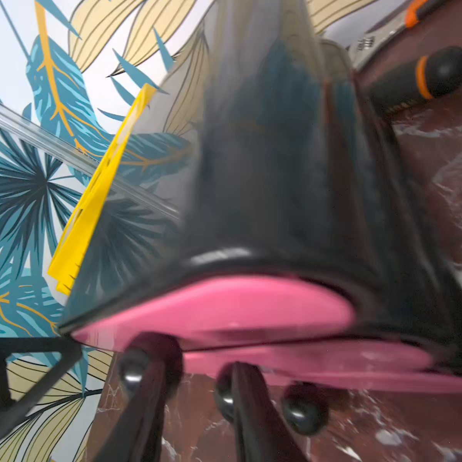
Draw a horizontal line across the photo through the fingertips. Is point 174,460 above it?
no
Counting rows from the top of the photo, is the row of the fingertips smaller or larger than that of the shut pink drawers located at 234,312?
larger
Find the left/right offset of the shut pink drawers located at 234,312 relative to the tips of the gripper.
right by 0.4 in
